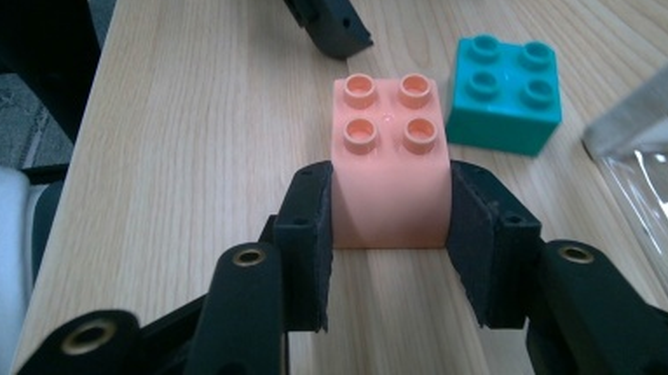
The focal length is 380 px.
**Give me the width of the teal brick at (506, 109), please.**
3.0 centimetres.

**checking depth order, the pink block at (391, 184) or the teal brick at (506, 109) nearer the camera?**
The pink block.

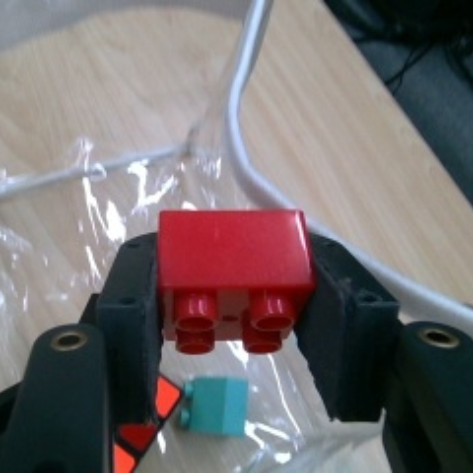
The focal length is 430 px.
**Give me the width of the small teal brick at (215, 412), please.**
3.2 centimetres.

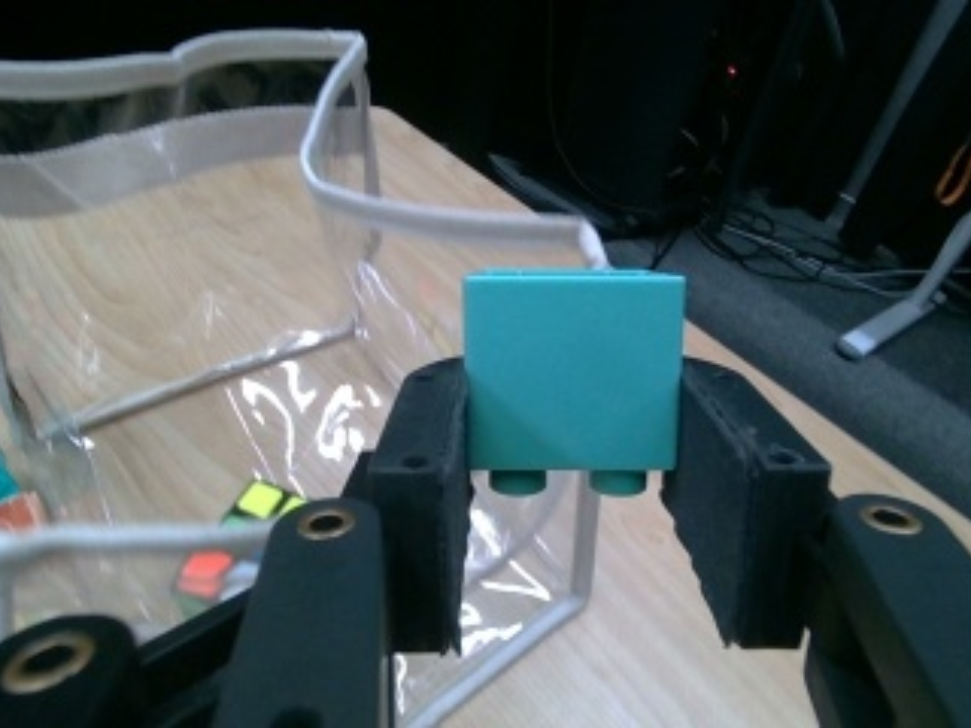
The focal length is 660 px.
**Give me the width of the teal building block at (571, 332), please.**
3.0 centimetres.

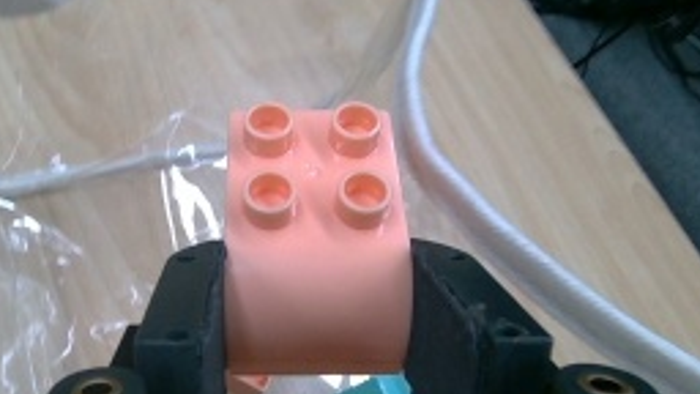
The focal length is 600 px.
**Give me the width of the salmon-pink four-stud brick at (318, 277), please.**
2.6 centimetres.

